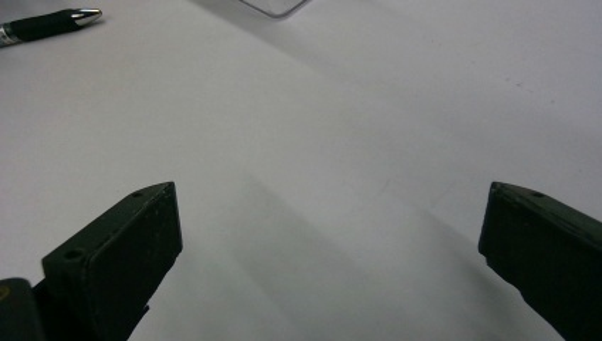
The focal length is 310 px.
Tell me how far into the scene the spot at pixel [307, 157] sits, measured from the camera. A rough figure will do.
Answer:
13 centimetres
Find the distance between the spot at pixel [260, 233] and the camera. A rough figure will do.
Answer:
12 centimetres
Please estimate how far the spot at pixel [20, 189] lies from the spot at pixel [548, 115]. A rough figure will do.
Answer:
24 centimetres
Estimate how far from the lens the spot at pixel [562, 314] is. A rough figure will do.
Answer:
7 centimetres
